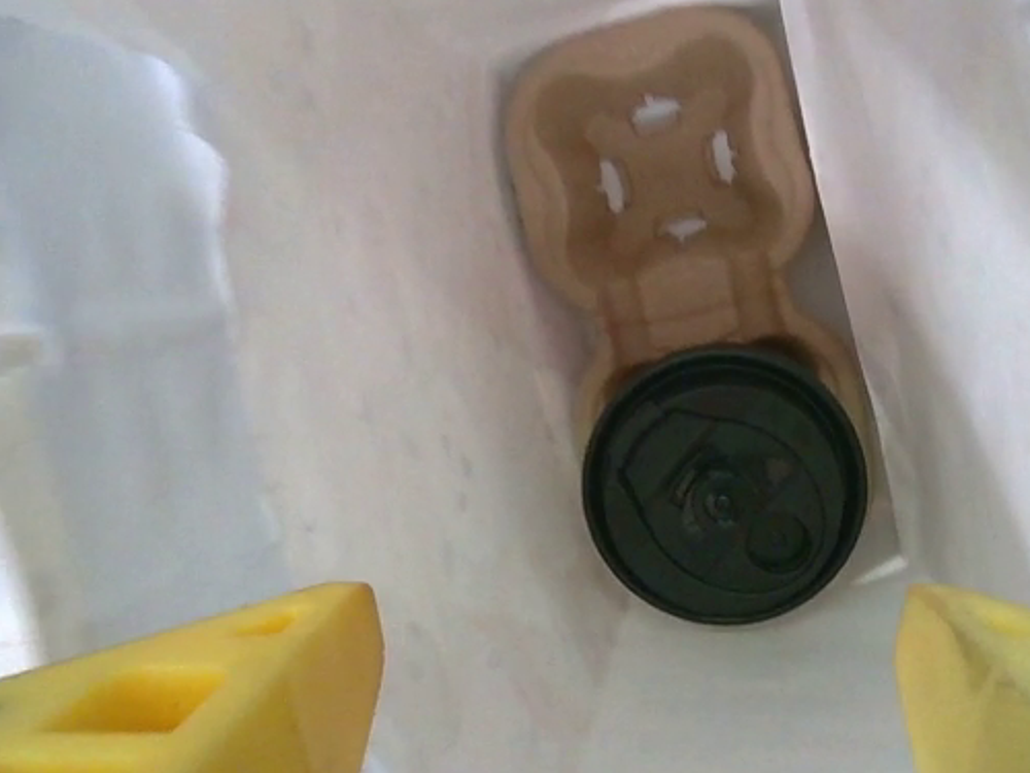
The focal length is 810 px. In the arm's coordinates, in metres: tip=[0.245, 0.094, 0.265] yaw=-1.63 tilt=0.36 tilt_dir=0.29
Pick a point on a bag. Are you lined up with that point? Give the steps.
Bag: at (342, 314)
Going straight down, the gripper lands at: (703, 388)
Gap right in the image ≈ -0.074 m
Gap up in the image ≈ 0.028 m
Image right, in the arm's axes = (cos(yaw), sin(yaw)) = (cos(-1.63), sin(-1.63)) = (-0.059, -0.998)
Image up, in the arm's axes = (-sin(yaw), cos(yaw)) = (0.998, -0.059)
Move = gap right × image right + gap up × image up = -0.074 × (-0.059, -0.998) + 0.028 × (0.998, -0.059) = (0.032, 0.072) m
New position = tip + move = (0.245, 0.094) + (0.032, 0.072) = (0.277, 0.166) m
Distance to move = √(0.032² + 0.072²) = 0.079 m
Lined up (within 0.02 m)? 0.079 ≥ 0.02, so no
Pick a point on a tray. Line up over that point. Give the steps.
Tray: at (654, 170)
Going straight down, the gripper lands at: (703, 388)
Gap right in the image ≈ -0.026 m
Gap up in the image ≈ 0.071 m
Image right, in the arm's axes = (cos(yaw), sin(yaw)) = (cos(-1.63), sin(-1.63)) = (-0.059, -0.998)
Image up, in the arm's axes = (-sin(yaw), cos(yaw)) = (0.998, -0.059)
Move = gap right × image right + gap up × image up = -0.026 × (-0.059, -0.998) + 0.071 × (0.998, -0.059) = (0.072, 0.022) m
New position = tip + move = (0.245, 0.094) + (0.072, 0.022) = (0.317, 0.116) m
Distance to move = √(0.072² + 0.022²) = 0.075 m
Already lined up (within 0.02 m)? 0.075 ≥ 0.02, so no
